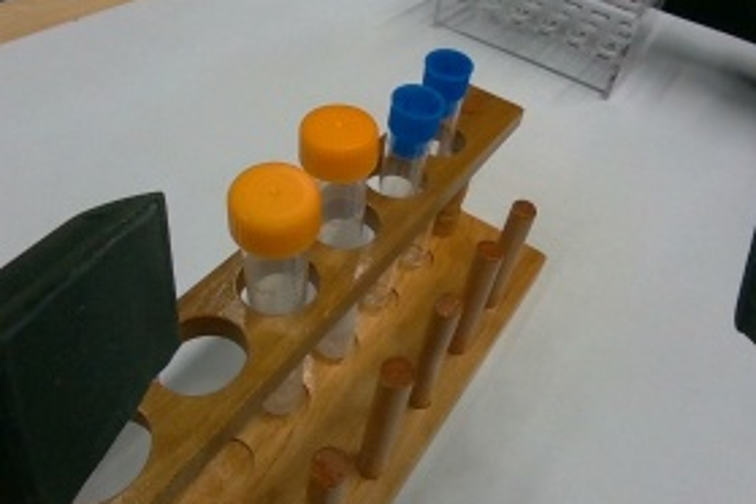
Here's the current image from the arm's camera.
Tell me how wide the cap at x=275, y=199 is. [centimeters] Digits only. 2.0
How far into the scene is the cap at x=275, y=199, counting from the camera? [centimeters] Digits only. 13.2
